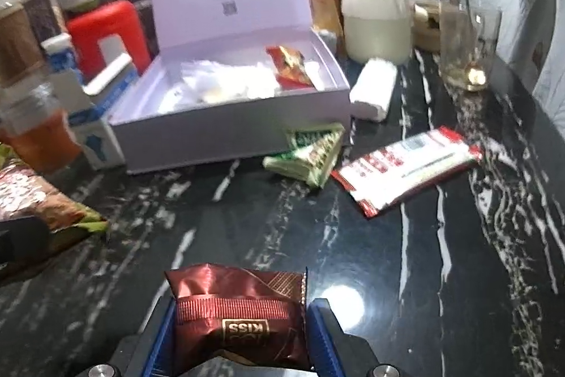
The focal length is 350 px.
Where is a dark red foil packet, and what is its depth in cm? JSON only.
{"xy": [246, 316], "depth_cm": 11.2}
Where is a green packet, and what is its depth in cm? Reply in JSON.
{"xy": [312, 155], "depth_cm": 27.3}
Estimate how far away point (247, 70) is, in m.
0.404
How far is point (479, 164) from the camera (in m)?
0.262
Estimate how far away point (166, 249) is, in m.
0.256
